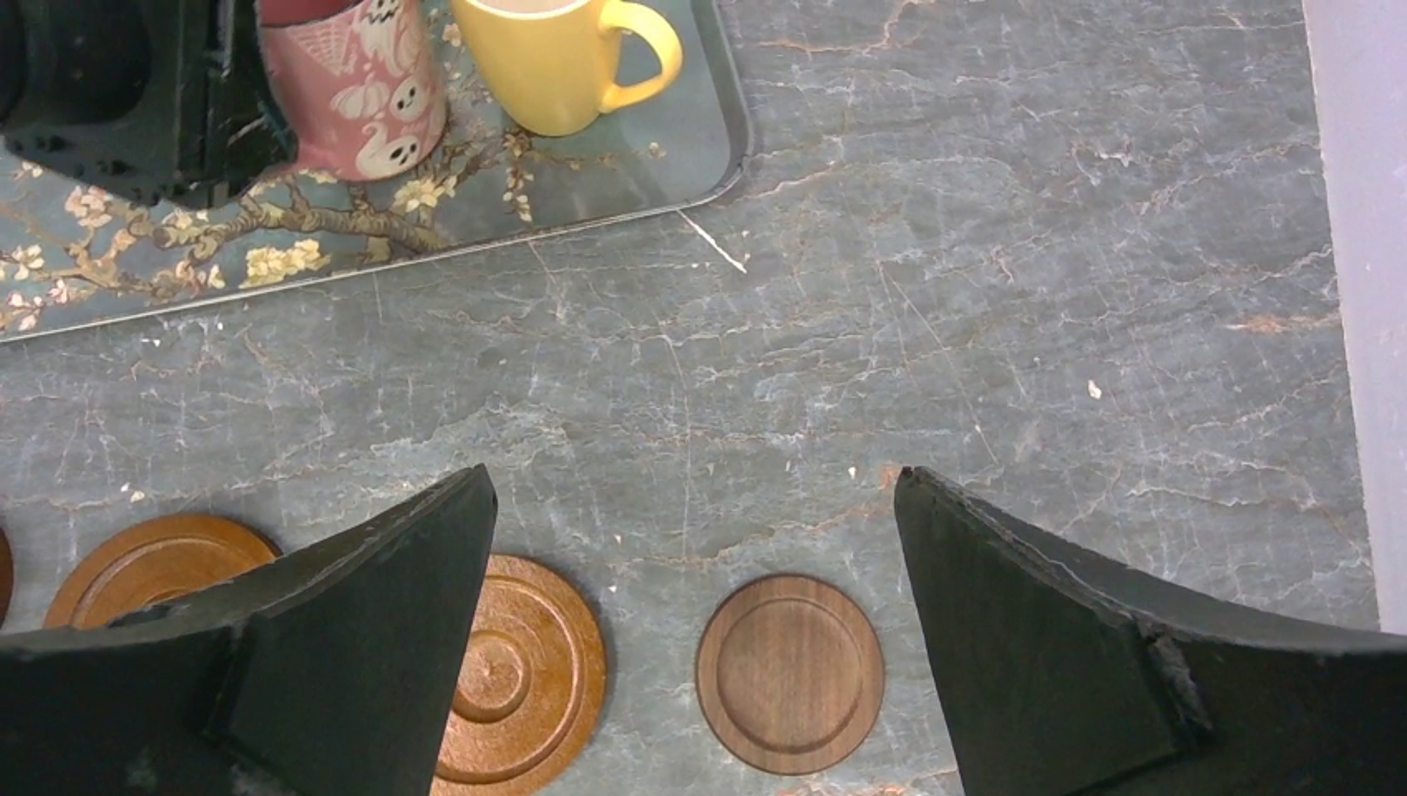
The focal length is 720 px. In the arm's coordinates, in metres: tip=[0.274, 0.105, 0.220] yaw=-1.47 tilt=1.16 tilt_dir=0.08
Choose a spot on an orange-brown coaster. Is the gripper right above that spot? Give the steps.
Orange-brown coaster: pixel (183, 551)
Spot straight below the gripper: (674, 551)
Error right in the picture: about -0.227 m
Error up in the picture: about -0.002 m
Picture right, in the arm's axes = (cos(yaw), sin(yaw)) = (cos(-1.47), sin(-1.47)) = (0.101, -0.995)
Picture up, in the arm's axes = (-sin(yaw), cos(yaw)) = (0.995, 0.101)
Move = error right * picture right + error up * picture up = -0.227 * (0.101, -0.995) + (-0.002) * (0.995, 0.101) = (-0.025, 0.226) m
New position = tip + move = (0.274, 0.105) + (-0.025, 0.226) = (0.249, 0.331) m
Length of the move = sqrt((-0.025)^2 + 0.226^2) = 0.227 m
Lined up (within 0.02 m)? 0.227 >= 0.02, so no
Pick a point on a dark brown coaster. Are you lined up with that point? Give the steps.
Dark brown coaster: pixel (788, 670)
Spot straight below the gripper: (674, 551)
Error right in the picture: about 0.055 m
Error up in the picture: about -0.056 m
Picture right, in the arm's axes = (cos(yaw), sin(yaw)) = (cos(-1.47), sin(-1.47)) = (0.101, -0.995)
Picture up, in the arm's axes = (-sin(yaw), cos(yaw)) = (0.995, 0.101)
Move = error right * picture right + error up * picture up = 0.055 * (0.101, -0.995) + (-0.056) * (0.995, 0.101) = (-0.050, -0.060) m
New position = tip + move = (0.274, 0.105) + (-0.050, -0.060) = (0.224, 0.045) m
Length of the move = sqrt((-0.050)^2 + (-0.060)^2) = 0.078 m
Lined up (within 0.02 m)? 0.078 >= 0.02, so no
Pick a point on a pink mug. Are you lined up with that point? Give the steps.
Pink mug: pixel (349, 57)
Spot straight below the gripper: (674, 551)
Error right in the picture: about -0.135 m
Error up in the picture: about 0.188 m
Picture right, in the arm's axes = (cos(yaw), sin(yaw)) = (cos(-1.47), sin(-1.47)) = (0.101, -0.995)
Picture up, in the arm's axes = (-sin(yaw), cos(yaw)) = (0.995, 0.101)
Move = error right * picture right + error up * picture up = -0.135 * (0.101, -0.995) + 0.188 * (0.995, 0.101) = (0.173, 0.153) m
New position = tip + move = (0.274, 0.105) + (0.173, 0.153) = (0.447, 0.258) m
Length of the move = sqrt(0.173^2 + 0.153^2) = 0.231 m
Lined up (within 0.02 m)? 0.231 >= 0.02, so no
